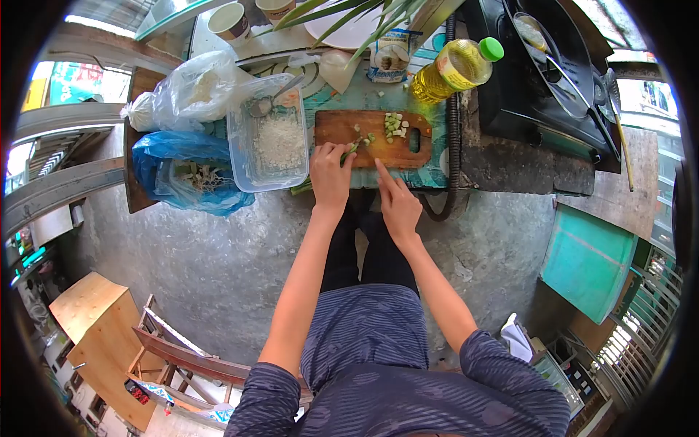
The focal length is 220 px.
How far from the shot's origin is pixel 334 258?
69.1cm

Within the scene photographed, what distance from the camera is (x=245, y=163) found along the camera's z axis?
38.7 cm

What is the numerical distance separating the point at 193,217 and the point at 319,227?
54.77 inches

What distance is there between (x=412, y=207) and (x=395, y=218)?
0.043m

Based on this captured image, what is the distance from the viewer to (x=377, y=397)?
0.611ft

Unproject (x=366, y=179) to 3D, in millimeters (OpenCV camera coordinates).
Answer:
(33, -73, 452)

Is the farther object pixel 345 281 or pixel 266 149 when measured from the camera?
pixel 345 281

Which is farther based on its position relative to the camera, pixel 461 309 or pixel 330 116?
pixel 330 116

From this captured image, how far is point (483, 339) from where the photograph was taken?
254mm

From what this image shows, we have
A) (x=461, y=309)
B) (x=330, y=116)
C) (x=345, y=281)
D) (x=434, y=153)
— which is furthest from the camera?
(x=345, y=281)

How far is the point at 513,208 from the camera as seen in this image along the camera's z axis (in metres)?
1.457

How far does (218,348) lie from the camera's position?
1.666 metres

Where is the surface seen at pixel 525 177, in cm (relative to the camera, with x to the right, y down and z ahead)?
(49.3, -10.6, 47.7)

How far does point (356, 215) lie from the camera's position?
1242 millimetres

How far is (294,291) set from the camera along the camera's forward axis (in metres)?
0.305

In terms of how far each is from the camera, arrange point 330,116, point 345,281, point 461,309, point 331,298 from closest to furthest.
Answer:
point 461,309 < point 330,116 < point 331,298 < point 345,281

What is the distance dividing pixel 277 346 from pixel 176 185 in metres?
0.372

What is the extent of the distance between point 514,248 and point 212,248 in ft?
8.119

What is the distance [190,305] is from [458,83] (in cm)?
232.7

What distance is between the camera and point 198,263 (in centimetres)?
138.8

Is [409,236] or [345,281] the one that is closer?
[409,236]

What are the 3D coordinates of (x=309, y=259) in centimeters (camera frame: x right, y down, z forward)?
(-6.1, 6.6, 33.0)

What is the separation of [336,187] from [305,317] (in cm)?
20.8
